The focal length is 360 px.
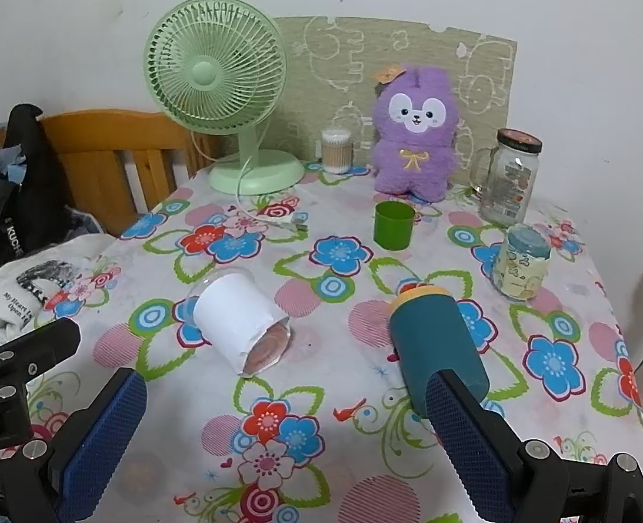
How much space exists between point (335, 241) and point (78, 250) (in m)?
0.558

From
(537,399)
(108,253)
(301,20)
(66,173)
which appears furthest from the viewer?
(66,173)

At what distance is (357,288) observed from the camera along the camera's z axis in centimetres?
40.3

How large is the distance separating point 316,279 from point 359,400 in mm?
164

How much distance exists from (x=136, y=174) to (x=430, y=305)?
835 mm

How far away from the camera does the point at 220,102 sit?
46.3 centimetres

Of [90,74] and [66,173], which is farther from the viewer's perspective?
[66,173]

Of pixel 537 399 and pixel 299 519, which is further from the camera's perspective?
pixel 537 399

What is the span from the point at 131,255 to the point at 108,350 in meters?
0.173

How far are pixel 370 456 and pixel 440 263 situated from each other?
0.877 ft

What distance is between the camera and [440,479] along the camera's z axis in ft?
0.753

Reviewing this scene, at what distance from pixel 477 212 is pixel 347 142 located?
0.258 m

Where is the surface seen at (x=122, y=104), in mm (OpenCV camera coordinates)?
(-469, -384, 718)

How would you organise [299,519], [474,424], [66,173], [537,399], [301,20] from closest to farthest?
[474,424] → [299,519] → [537,399] → [301,20] → [66,173]

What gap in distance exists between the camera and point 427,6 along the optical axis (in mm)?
478

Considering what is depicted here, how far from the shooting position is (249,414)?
0.276 m

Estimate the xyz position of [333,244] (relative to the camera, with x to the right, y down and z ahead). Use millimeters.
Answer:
(16, -22, 472)

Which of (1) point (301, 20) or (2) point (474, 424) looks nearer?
(2) point (474, 424)

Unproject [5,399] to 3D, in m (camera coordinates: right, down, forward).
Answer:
(-0.107, 0.047, 0.082)

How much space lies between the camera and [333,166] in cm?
65.4

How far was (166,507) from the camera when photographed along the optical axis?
8.00 inches

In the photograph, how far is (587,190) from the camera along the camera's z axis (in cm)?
55.9

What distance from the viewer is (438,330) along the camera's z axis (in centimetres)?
28.5
